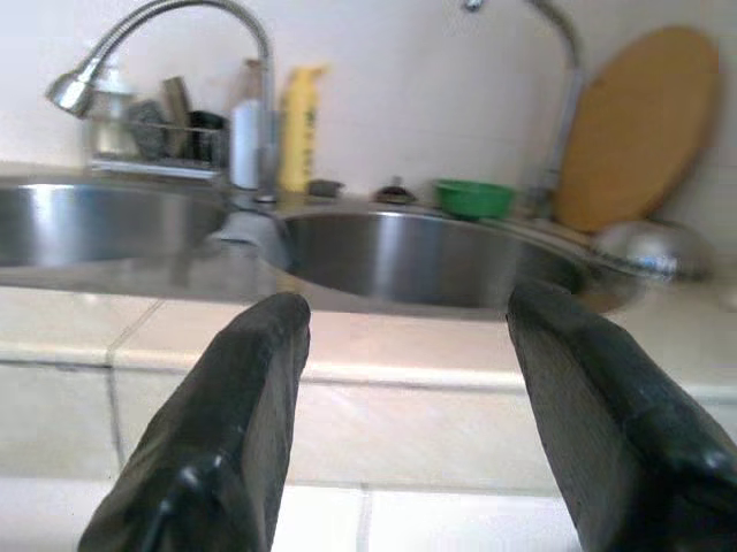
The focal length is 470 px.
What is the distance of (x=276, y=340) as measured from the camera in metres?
0.077

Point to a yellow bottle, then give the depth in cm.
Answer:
(297, 128), 71.8 cm

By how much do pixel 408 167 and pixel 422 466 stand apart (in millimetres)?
607

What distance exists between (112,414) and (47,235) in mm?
510

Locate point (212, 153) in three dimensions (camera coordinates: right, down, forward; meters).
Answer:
(-0.239, -0.177, 0.706)

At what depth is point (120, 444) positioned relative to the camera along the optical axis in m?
0.250

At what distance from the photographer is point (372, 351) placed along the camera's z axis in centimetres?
25.9

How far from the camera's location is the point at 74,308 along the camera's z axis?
27.5 cm

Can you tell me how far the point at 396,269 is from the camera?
2.353 ft

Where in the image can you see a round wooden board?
(645, 128)

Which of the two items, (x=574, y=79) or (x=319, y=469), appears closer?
(x=319, y=469)

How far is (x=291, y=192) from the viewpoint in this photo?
0.737 m

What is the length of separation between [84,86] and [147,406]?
0.412m

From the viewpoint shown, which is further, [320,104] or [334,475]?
[320,104]

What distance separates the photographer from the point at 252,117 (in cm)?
69.1

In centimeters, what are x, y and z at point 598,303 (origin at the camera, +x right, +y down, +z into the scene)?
(18.9, 2.7, 38.6)

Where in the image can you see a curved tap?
(176,2)

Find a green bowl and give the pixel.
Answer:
[475,199]

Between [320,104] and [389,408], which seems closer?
[389,408]

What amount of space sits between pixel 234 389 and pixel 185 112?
69.5 centimetres

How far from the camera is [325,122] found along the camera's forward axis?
0.759m
